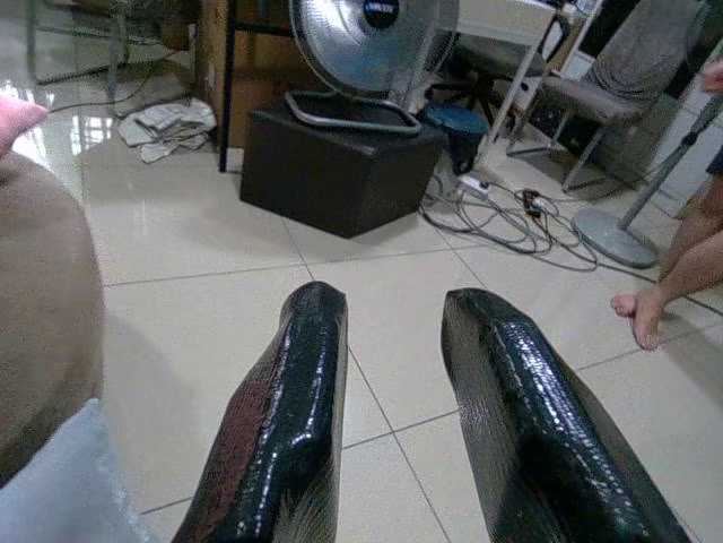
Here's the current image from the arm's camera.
Q: Which of the surface at [665, 332] and the surface at [330, 28] is at the greater distance from the camera?
A: the surface at [665, 332]
Q: Estimate how far from the lens the surface at [25, 325] is. Use cm.
A: about 53.0cm
Q: For this image, determine the depth of the surface at [421, 498]. Use cm.
A: about 86.0cm
Q: Which of these is closer to the viewer: the surface at [221, 88] or the surface at [151, 498]?
A: the surface at [151, 498]
Q: What's the distance to the surface at [27, 358] from the camera position? Use cm.
A: about 51.3cm
